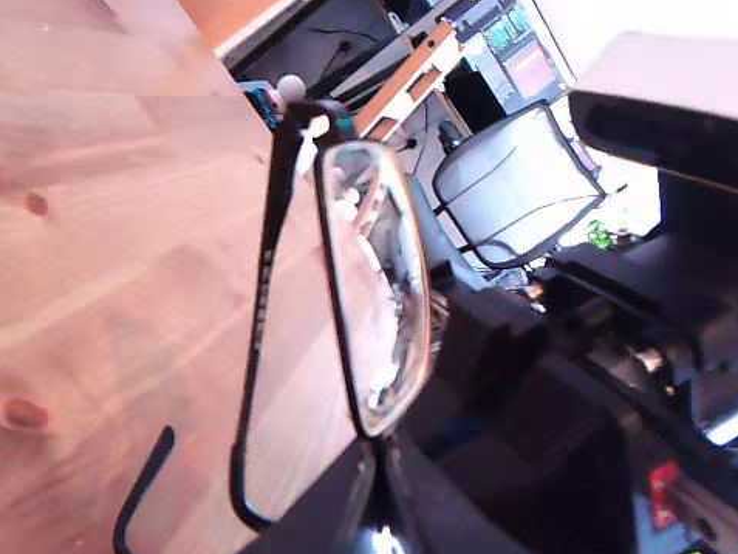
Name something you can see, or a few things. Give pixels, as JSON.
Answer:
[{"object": "glasses", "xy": [378, 285]}]

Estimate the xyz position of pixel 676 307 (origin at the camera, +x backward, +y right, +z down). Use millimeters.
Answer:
(-184, 80, 8)

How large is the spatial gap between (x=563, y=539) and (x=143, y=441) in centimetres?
15.5

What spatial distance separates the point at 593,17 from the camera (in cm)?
322.0

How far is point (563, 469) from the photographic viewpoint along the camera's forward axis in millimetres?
170

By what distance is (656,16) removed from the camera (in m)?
3.194

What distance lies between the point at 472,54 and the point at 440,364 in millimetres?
3383

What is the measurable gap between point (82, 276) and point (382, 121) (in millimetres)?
1254

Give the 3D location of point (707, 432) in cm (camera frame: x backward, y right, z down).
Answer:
(-18.5, 8.9, 4.1)

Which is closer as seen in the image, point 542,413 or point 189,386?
point 542,413

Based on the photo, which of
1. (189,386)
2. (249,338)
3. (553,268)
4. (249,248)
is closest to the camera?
(553,268)

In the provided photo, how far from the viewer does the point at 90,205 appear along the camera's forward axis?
32.0cm

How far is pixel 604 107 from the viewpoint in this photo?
177mm

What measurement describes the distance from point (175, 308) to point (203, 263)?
5.4 centimetres

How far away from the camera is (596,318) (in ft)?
0.619

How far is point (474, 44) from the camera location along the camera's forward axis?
3357 mm

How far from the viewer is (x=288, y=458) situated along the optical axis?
338 millimetres

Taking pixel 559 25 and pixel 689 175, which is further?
pixel 559 25
